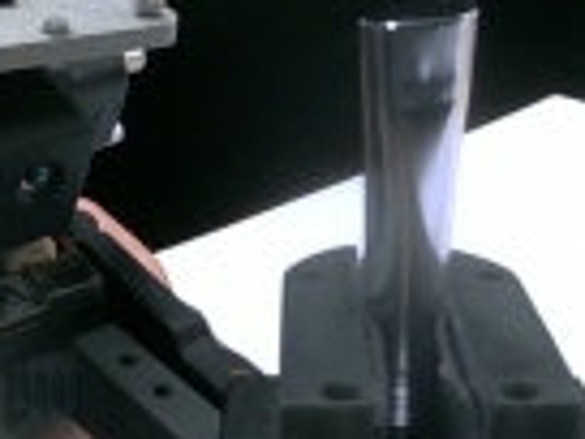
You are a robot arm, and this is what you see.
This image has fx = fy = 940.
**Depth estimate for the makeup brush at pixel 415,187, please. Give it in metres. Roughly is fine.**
0.08 m.

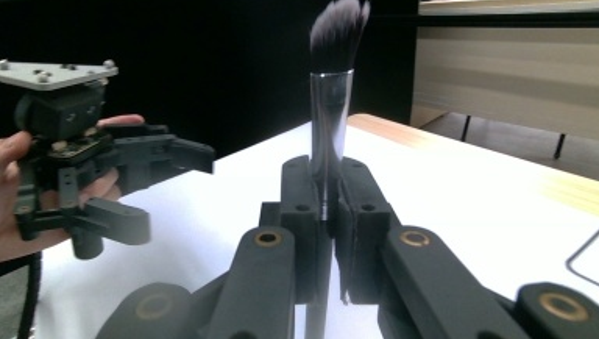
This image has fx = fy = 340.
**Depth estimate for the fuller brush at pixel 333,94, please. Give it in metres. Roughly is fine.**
0.08 m.

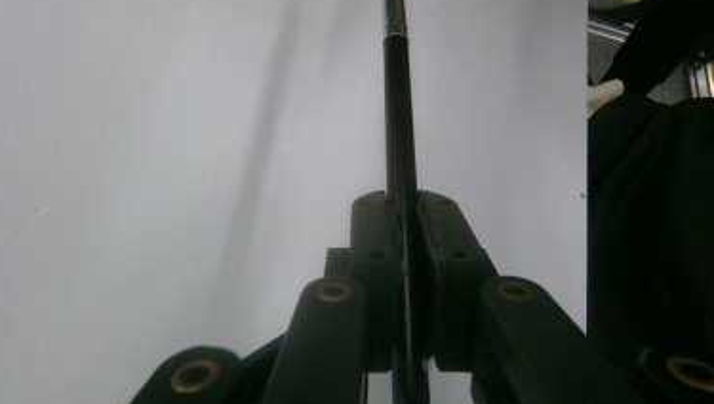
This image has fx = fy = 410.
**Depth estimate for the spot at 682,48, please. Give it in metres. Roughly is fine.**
0.40 m.

